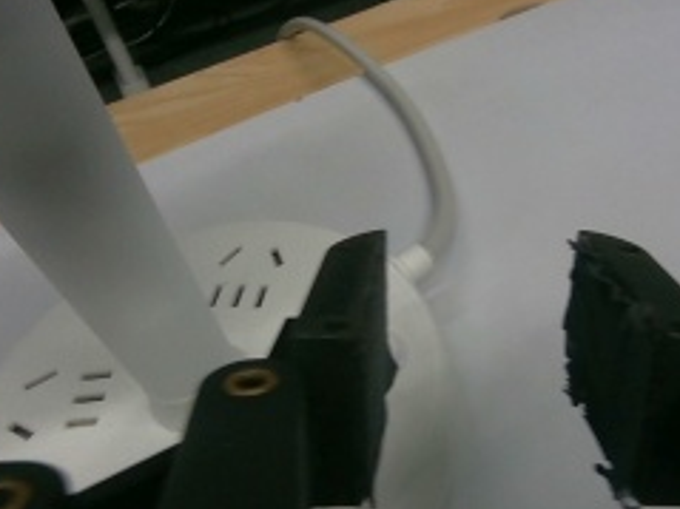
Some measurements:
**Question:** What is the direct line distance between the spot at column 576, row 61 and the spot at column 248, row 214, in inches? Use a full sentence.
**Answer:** The distance separating the spot at column 576, row 61 and the spot at column 248, row 214 is roughly 6.3 in.

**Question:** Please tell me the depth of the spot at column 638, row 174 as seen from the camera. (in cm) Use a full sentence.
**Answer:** Relative to the camera, the spot at column 638, row 174 sits at a depth of 21.4 cm.

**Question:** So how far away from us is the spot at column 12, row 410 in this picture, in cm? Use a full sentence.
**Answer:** Relative to the camera, the spot at column 12, row 410 sits at a depth of 15.8 cm.

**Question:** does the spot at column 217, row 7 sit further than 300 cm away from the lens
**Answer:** No

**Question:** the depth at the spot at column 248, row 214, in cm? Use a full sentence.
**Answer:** The spot at column 248, row 214 lies at roughly 24.0 cm from the camera.

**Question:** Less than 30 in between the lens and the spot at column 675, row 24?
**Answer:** Yes

